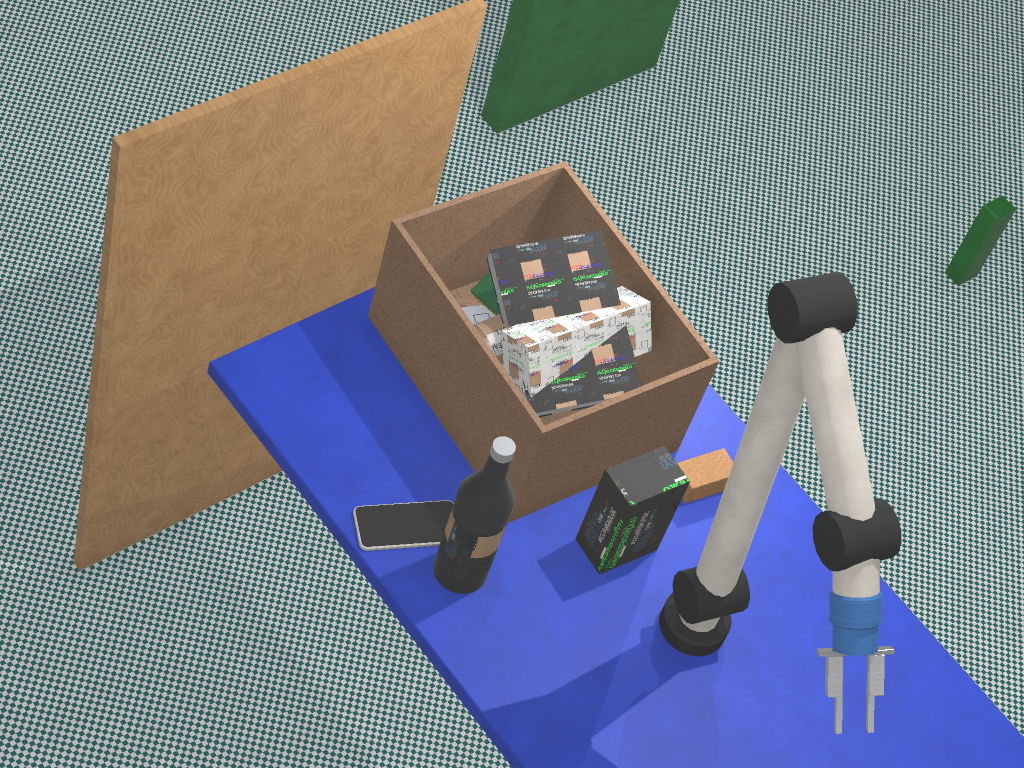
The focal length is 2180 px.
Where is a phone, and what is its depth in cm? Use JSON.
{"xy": [401, 524], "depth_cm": 302.3}
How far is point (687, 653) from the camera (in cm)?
299.5
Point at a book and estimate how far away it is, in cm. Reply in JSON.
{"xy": [562, 292], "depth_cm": 307.3}
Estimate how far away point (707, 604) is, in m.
2.91
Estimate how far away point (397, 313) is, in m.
3.15
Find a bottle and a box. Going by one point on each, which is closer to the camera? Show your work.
Bottle: pixel (476, 523), depth ~ 284.9 cm
Box: pixel (706, 474), depth ~ 314.5 cm
Comparison: 284.9 < 314.5
Answer: bottle
